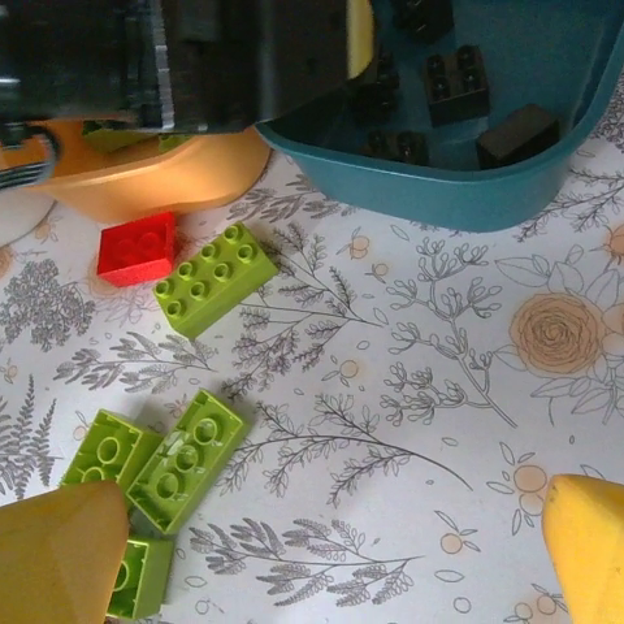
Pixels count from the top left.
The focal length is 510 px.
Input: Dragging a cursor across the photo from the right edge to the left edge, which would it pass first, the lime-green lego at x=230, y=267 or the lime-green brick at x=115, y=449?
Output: the lime-green lego
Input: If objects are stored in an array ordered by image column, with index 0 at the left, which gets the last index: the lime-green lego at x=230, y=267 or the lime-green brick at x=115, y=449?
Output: the lime-green lego
